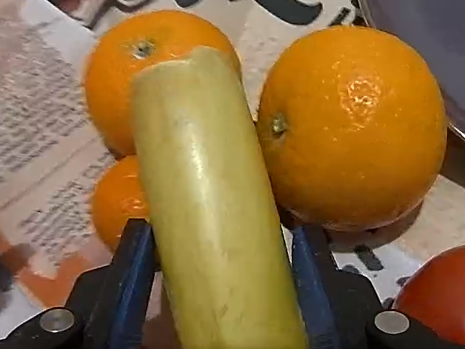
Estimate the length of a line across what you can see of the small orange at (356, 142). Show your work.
Real size: about 6.2 cm
Opposite edges: (325, 28), (379, 225)
Size in pixels = sqrt((379 - 325)^2 + (225 - 28)^2) = 204 px
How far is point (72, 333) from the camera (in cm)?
7.4
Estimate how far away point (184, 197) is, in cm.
10.9
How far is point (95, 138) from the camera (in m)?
0.195
